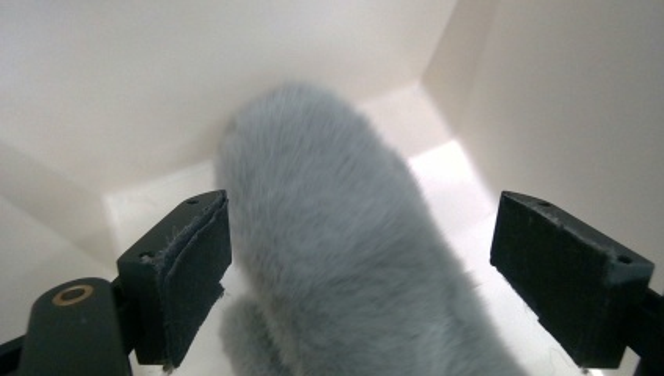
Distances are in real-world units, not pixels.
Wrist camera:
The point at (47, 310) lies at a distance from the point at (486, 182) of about 0.207 m.
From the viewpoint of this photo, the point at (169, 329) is 0.063 m away.
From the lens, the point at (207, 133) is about 0.190 m away.
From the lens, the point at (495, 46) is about 0.169 m away.
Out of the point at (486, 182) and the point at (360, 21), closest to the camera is the point at (360, 21).
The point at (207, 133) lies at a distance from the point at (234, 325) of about 0.104 m.
